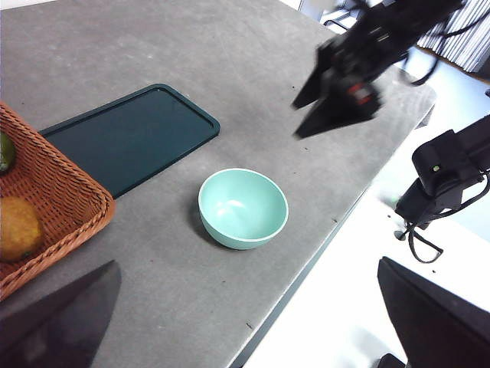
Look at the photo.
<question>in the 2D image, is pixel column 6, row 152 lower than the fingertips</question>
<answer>No.</answer>
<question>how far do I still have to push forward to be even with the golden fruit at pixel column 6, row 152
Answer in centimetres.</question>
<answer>Looks like 30.6 centimetres.</answer>
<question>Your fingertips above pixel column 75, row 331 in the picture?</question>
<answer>Yes.</answer>
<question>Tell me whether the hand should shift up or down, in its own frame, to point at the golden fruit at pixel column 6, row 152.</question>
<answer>You'd move down.</answer>
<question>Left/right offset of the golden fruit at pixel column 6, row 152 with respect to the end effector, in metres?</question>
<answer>Roughly 0.299 metres left.</answer>
